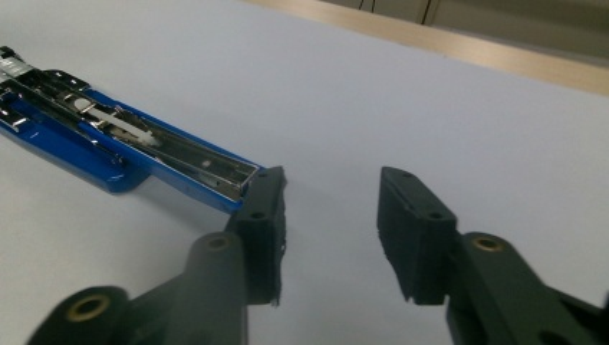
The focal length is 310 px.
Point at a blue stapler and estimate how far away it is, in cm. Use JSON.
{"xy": [117, 147], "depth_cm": 16.1}
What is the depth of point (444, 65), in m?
0.277
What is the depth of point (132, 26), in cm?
30.9
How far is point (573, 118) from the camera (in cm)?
23.1
